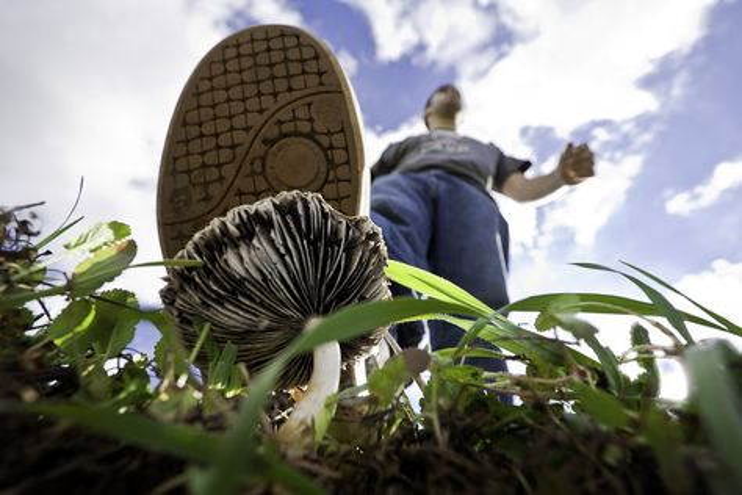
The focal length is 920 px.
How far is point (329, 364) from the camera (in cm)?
37.6
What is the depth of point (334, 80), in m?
0.510
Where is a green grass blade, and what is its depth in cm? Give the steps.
Position in the image: (601, 306)
Edge pixels: (506, 306), (725, 329)
Apparent size = √((725 - 506)² + (329 - 306)²) = 220 px
Physical size ≈ 8.4 cm
Depth = focal length × physical size / apparent size = 920 × 8.4 / 220 = 35.1 cm
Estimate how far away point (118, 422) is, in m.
0.283
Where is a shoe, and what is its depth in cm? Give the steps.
Position in the image: (259, 132)
Edge pixels: (157, 210), (342, 71)
Apparent size = √((342 - 157)² + (210 - 71)²) = 231 px
Physical size ≈ 12.6 cm
Depth = focal length × physical size / apparent size = 920 × 12.6 / 231 = 50.2 cm
